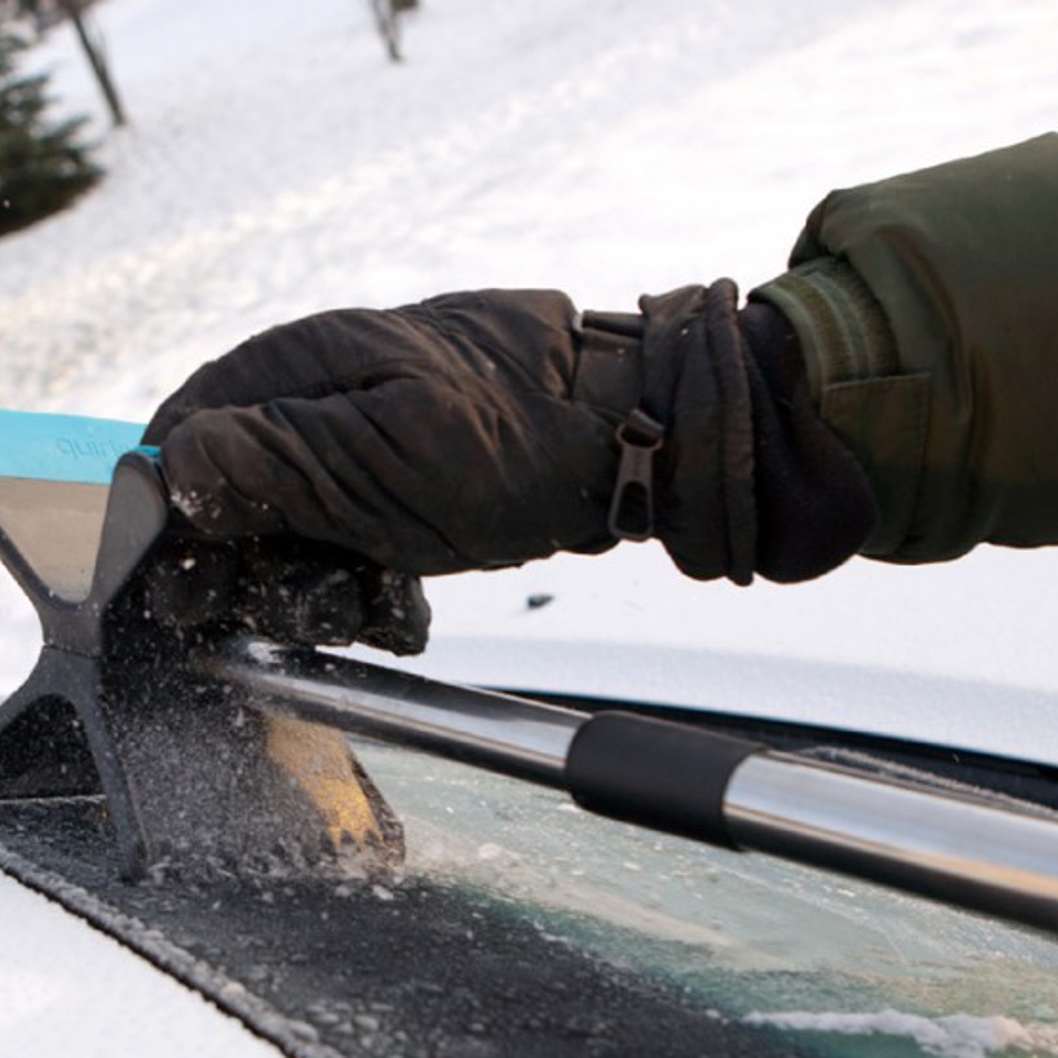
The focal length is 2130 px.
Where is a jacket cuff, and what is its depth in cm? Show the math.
Pixel: (862, 390)
Edges: (810, 260), (908, 558)
Size in pixels = sqrt((908 - 810)**2 + (558 - 260)**2) = 314 px
True size ~ 10.6 cm
Distance from the camera = focal length * true size / size in pixels = 2130 * 10.6 / 314 = 71.9 cm
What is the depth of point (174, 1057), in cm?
53.4
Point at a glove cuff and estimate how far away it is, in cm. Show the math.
Pixel: (680, 424)
Edges: (652, 300), (707, 577)
Size in pixels = sqrt((707 - 652)**2 + (577 - 300)**2) = 282 px
True size ~ 9.7 cm
Distance from the camera = focal length * true size / size in pixels = 2130 * 9.7 / 282 = 73.3 cm
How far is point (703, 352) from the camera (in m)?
0.729
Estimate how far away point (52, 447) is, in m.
0.827
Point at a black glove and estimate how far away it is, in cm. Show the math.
Pixel: (522, 438)
Edges: (151, 426), (856, 463)
Size in pixels = sqrt((856 - 151)**2 + (463 - 426)**2) = 706 px
True size ~ 24.3 cm
Distance from the camera = focal length * true size / size in pixels = 2130 * 24.3 / 706 = 73.3 cm
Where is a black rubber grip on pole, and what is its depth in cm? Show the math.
Pixel: (655, 774)
Edges: (568, 753), (724, 789)
Size in pixels = sqrt((724 - 568)**2 + (789 - 753)**2) = 160 px
True size ~ 4.8 cm
Distance from the camera = focal length * true size / size in pixels = 2130 * 4.8 / 160 = 63.9 cm
